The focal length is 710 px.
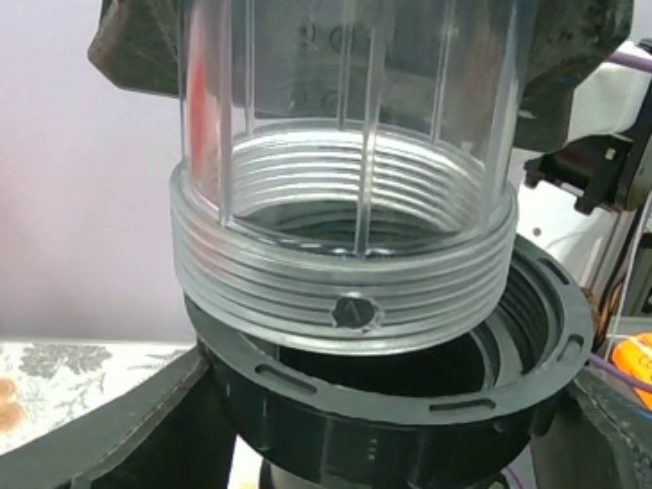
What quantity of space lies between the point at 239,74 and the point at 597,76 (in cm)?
37.0

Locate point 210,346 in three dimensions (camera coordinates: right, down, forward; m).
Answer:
(-0.017, 0.015, 0.106)

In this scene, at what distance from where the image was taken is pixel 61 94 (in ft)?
2.265

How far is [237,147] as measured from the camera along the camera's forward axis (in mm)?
93

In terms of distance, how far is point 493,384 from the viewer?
12.1 cm

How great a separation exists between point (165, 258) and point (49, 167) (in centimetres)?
15.0

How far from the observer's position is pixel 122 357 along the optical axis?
781mm

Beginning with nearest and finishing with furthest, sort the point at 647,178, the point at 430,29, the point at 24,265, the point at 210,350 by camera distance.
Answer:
the point at 430,29, the point at 210,350, the point at 647,178, the point at 24,265

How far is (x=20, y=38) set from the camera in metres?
0.661

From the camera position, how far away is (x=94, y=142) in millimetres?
718

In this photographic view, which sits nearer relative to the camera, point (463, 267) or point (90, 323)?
point (463, 267)

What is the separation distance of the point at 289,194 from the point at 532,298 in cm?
5.8

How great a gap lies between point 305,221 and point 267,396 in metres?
0.025

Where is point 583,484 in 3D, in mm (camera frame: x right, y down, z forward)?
(38, 36, 101)

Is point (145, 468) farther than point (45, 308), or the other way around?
point (45, 308)

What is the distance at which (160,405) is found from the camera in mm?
104

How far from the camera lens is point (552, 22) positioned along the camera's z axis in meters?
0.091

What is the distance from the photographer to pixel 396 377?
13.7 cm

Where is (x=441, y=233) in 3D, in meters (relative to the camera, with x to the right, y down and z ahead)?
(0.016, -0.001, 0.095)

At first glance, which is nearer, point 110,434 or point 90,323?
point 110,434

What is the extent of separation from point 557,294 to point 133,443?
0.247 feet

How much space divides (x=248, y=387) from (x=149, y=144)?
2.149ft

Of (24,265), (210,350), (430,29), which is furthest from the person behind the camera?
(24,265)
